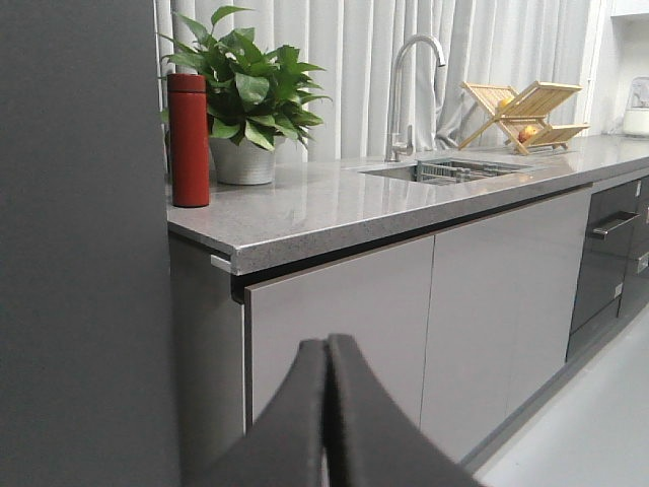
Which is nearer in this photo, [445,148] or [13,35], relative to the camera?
[13,35]

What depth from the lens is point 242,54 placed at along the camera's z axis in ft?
3.880

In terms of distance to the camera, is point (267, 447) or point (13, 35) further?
point (13, 35)

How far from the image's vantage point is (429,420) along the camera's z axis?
1.191 meters

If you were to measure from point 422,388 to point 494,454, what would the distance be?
639mm

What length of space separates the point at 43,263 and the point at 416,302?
28.19 inches

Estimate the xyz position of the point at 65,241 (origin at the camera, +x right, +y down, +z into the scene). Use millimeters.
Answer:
(-299, 10, 569)

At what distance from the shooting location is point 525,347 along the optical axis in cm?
155.8

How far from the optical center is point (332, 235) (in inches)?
33.21

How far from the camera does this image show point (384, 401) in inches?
3.34

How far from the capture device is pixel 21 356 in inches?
21.83

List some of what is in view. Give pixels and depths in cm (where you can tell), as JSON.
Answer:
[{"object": "red bottle", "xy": [190, 140], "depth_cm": 92.9}, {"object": "wooden rack", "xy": [527, 107]}, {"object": "tap", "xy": [397, 109]}, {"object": "counter", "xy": [335, 208]}, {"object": "potted plant", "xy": [244, 101], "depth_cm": 109.2}]

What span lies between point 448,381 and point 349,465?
124.4 centimetres

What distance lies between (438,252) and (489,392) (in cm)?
58.6

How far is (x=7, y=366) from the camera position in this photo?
545mm

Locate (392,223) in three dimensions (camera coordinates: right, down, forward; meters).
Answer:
(0.124, -0.018, 0.951)

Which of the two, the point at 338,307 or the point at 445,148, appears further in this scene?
the point at 445,148

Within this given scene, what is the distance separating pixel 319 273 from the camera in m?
0.826
